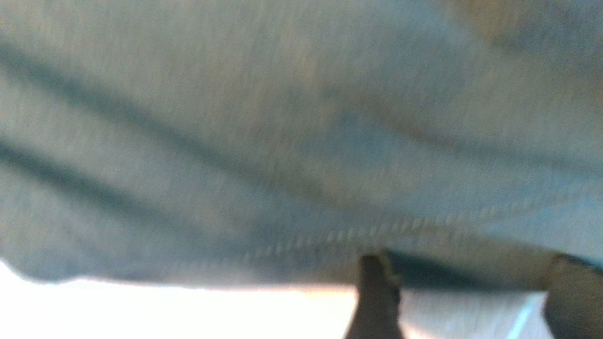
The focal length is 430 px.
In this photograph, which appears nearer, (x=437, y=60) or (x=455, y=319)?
(x=437, y=60)

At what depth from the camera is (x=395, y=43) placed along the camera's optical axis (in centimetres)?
10.3

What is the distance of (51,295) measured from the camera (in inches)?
5.44

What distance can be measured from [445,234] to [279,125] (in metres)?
0.055

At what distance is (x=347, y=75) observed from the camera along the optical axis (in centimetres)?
10.7

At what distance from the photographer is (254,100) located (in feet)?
0.363

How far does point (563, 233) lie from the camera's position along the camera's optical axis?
118 mm

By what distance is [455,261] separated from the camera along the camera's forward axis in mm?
122

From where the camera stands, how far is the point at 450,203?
0.117 meters

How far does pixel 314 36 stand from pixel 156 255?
0.077 meters

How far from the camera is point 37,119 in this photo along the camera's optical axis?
115 millimetres

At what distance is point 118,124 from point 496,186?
0.102 meters

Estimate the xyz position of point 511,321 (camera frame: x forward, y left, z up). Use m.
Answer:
(0.127, -0.060, -0.043)

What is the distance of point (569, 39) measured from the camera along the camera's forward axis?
0.101 m

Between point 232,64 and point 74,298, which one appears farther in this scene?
point 74,298

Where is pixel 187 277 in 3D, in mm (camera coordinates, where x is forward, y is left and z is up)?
(130, 37, -30)

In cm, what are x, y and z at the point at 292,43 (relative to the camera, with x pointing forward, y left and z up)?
(10.5, 0.4, 3.3)

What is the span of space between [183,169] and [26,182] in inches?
1.75

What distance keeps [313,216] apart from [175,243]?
4.1 centimetres

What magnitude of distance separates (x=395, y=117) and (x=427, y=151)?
0.013 meters

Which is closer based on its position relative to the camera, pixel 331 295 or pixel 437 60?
pixel 437 60
